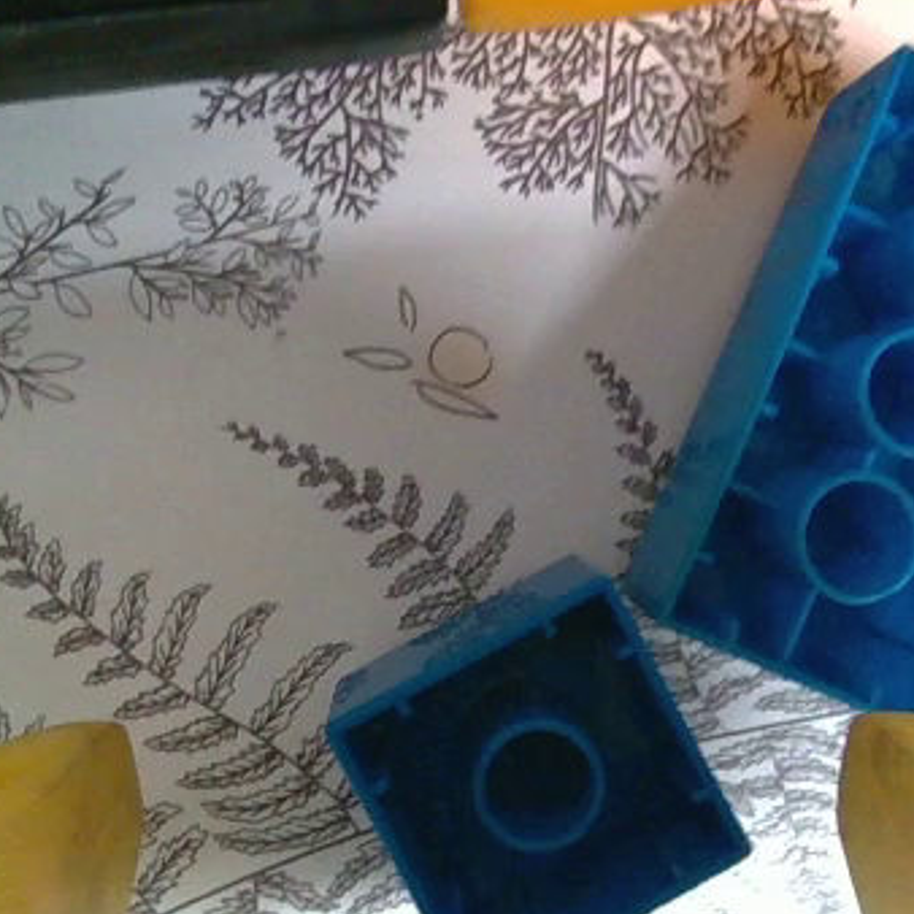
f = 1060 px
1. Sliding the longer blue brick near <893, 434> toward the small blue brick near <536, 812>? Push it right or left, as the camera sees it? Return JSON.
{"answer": "left"}
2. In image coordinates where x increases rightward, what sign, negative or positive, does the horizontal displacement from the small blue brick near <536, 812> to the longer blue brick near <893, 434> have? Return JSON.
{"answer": "positive"}
